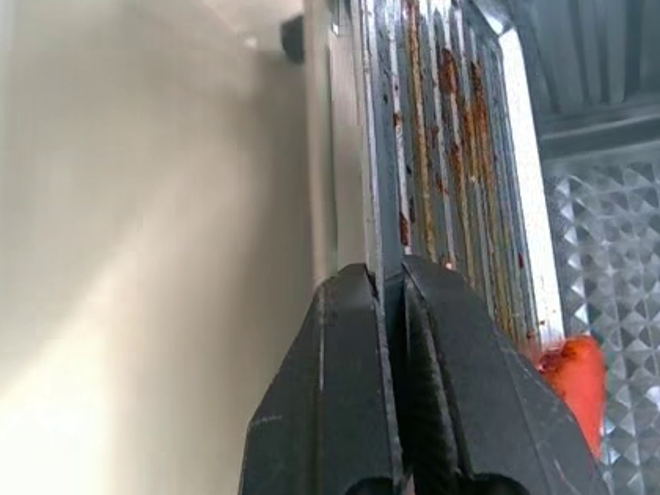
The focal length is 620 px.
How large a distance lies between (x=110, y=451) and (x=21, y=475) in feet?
0.09

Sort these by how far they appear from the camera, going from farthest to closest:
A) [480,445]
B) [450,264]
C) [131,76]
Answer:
1. [131,76]
2. [450,264]
3. [480,445]

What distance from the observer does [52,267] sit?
150 millimetres

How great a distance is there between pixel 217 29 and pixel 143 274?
0.11 meters

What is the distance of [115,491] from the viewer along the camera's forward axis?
0.16 metres

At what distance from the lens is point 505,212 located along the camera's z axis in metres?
0.18

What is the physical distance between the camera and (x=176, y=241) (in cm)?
19.7

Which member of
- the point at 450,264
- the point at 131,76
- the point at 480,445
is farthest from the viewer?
the point at 131,76

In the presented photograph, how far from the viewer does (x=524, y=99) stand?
0.770ft

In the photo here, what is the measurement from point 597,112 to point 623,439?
0.515 feet

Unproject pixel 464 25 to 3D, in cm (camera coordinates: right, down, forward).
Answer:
(4.1, -6.7, 18.5)

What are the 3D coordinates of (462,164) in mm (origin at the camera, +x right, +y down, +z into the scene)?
(34, -21, 157)

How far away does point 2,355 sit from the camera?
0.437 feet

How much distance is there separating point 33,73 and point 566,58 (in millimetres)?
213

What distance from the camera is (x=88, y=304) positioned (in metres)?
0.16

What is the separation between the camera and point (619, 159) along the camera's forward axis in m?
0.30

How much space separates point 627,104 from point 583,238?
68 millimetres

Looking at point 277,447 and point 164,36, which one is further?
point 164,36

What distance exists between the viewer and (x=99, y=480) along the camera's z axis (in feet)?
0.50

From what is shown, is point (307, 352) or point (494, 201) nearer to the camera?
point (307, 352)

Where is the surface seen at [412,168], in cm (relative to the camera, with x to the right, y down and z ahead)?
(1.6, -1.5, 11.9)

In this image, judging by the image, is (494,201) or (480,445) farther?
(494,201)

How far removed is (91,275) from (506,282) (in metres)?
0.11
